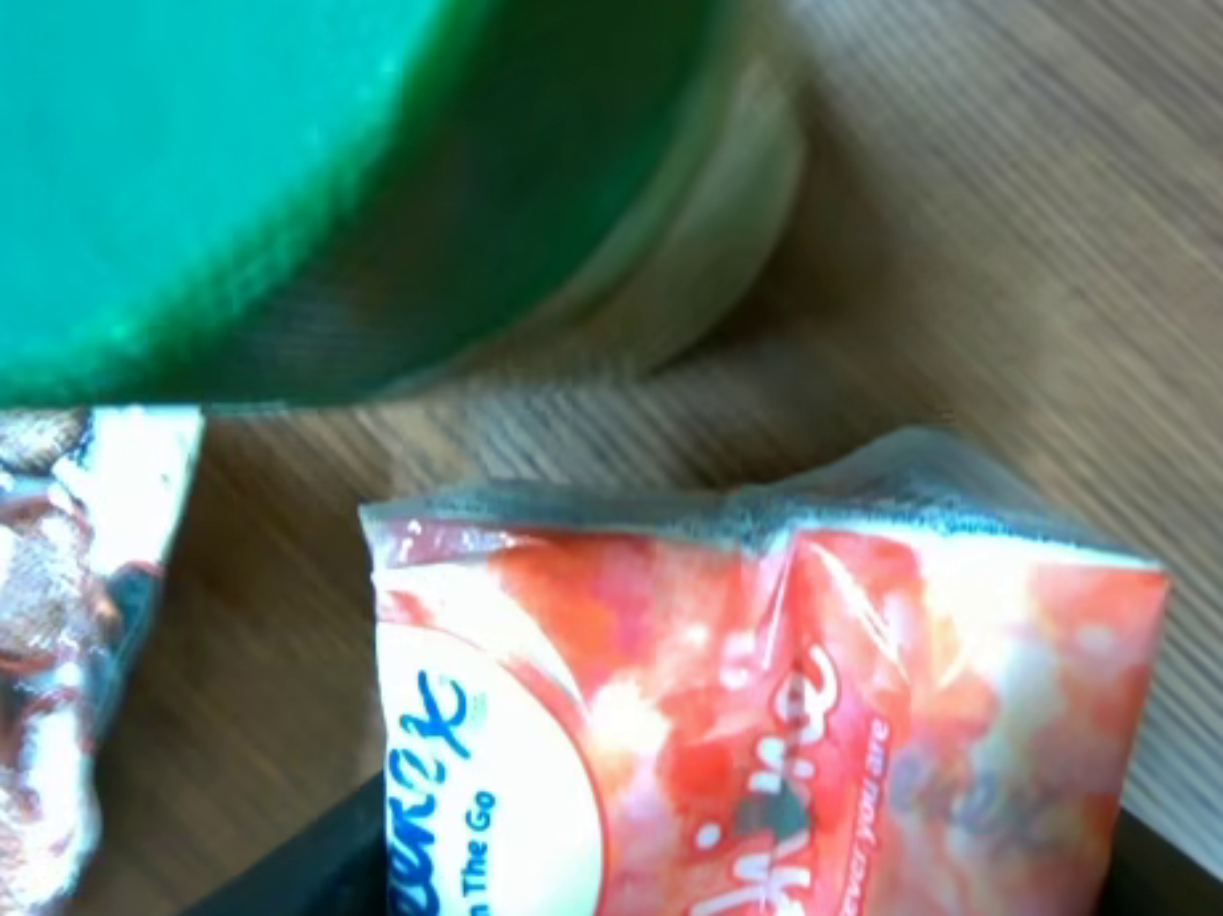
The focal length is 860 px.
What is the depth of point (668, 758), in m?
0.064
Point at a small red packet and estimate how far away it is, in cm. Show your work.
Pixel: (761, 700)
Opposite edges: (381, 688), (1146, 681)
Size in the image = sqrt((1146 - 381)^2 + (688 - 681)^2) = 765 px
True size ≈ 5.6 cm
Distance from the camera = focal length * true size / size in the image = 860 * 5.6 / 765 = 6.3 cm
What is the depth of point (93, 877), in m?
0.143
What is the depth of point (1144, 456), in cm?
11.0
